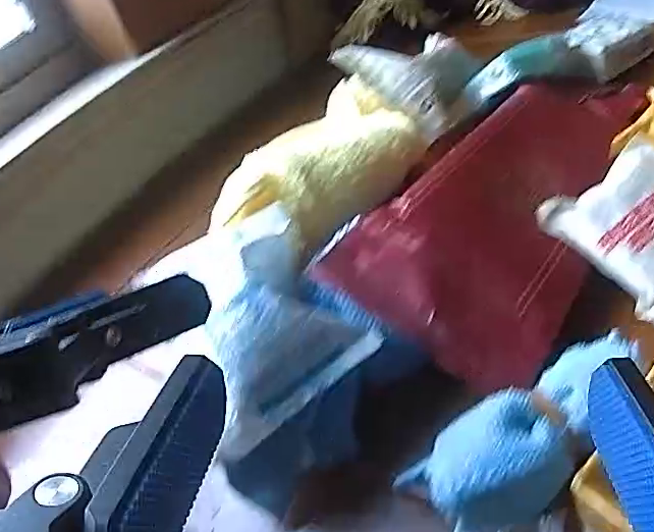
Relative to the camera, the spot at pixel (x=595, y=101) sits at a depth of 306 millimetres.
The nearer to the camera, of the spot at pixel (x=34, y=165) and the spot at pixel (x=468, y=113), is the spot at pixel (x=468, y=113).
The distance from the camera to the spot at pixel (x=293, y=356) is 214 millimetres.
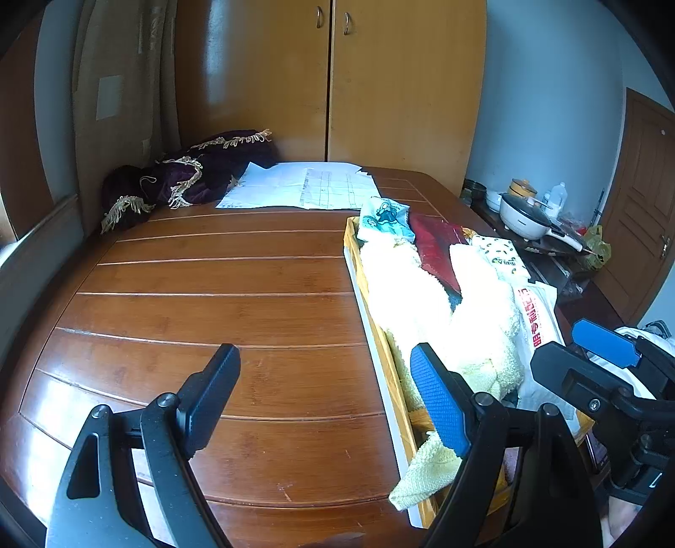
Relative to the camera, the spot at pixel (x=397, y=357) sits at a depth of 153 millimetres.
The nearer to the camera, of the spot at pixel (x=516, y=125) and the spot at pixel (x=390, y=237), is the spot at pixel (x=390, y=237).
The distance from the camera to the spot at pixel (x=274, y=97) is 518 millimetres.
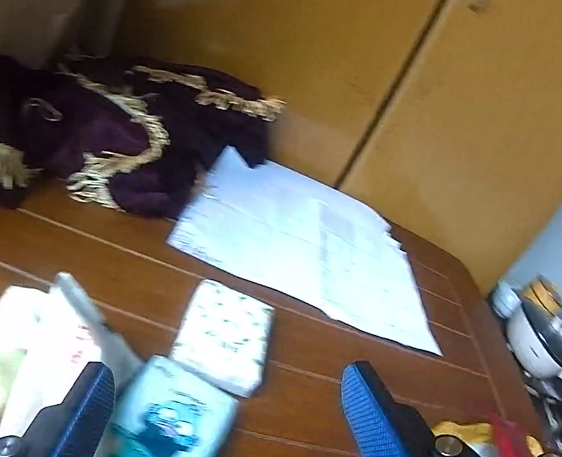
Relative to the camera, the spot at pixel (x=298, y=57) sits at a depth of 505 millimetres.
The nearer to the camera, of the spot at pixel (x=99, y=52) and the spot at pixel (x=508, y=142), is the spot at pixel (x=99, y=52).
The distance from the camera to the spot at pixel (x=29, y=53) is 306 millimetres.
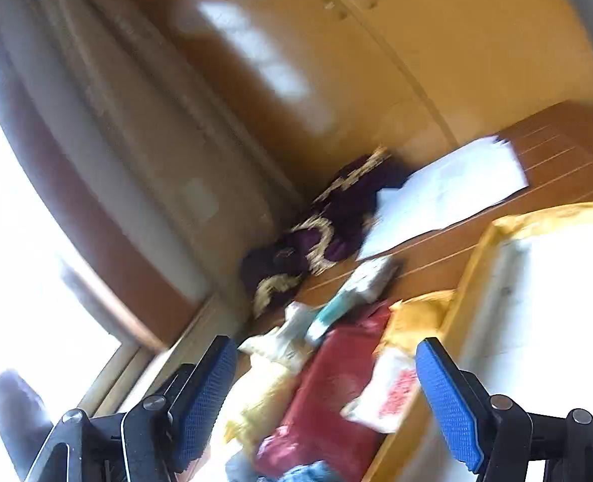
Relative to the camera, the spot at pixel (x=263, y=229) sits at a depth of 658 millimetres.
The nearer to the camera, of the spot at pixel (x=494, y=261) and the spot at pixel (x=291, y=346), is the spot at pixel (x=494, y=261).
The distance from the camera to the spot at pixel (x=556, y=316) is 164 millimetres.
